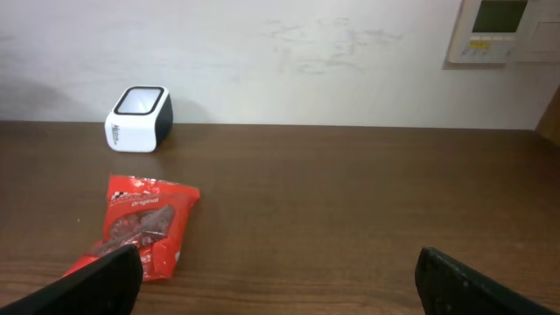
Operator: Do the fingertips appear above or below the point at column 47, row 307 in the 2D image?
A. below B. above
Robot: B.
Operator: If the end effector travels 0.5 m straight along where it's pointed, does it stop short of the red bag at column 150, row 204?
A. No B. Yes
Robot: A.
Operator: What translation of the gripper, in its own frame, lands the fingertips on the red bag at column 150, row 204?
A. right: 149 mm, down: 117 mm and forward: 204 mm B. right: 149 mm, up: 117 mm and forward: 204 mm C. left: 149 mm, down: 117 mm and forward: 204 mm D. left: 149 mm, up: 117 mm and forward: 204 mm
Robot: C.
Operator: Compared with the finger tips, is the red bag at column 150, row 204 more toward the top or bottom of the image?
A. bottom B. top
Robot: B.
